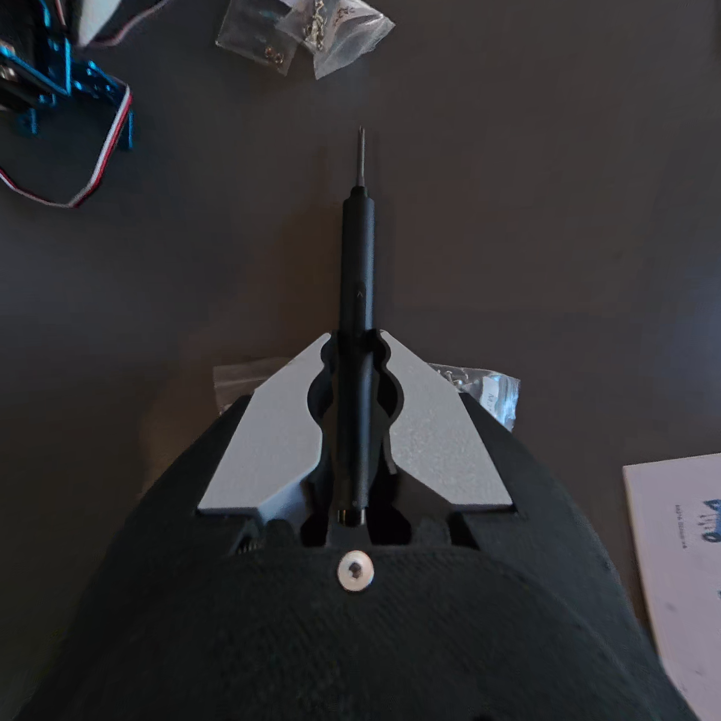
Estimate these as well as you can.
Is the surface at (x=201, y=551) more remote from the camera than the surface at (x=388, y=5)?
No.
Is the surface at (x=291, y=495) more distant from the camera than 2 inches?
Yes.
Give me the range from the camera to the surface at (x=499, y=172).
6.3 inches.
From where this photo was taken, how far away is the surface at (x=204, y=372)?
6.1 inches.
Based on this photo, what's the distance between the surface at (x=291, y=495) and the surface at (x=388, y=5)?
9.4 inches.
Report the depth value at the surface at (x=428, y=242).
6.2 inches.
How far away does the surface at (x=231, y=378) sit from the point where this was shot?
6.1 inches.
